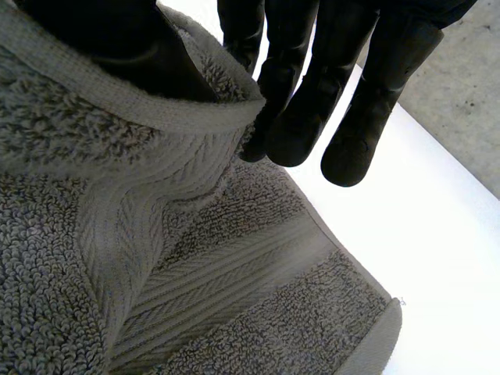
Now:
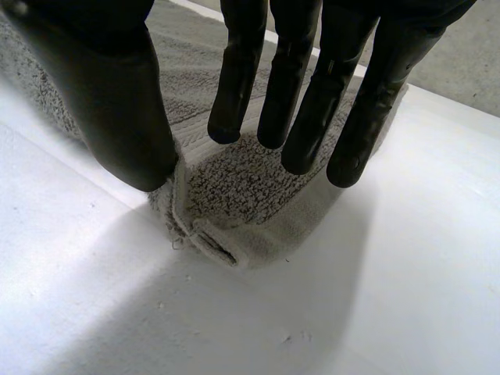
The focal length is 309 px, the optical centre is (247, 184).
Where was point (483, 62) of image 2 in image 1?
out of view
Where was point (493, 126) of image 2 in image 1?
out of view
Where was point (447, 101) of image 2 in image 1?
[499, 206]
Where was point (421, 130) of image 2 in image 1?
[459, 230]
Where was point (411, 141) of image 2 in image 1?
[444, 238]
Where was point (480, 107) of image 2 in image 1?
out of view
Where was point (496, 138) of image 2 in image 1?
out of view
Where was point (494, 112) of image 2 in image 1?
out of view
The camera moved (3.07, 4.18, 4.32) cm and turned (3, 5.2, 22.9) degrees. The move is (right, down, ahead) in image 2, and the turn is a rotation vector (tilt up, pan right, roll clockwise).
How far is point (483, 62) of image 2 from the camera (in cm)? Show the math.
In image 1: out of view, so can't triangulate
Estimated depth ~ 47.1 cm
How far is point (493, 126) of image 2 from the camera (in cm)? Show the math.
In image 1: out of view, so can't triangulate
Estimated depth ~ 44.7 cm
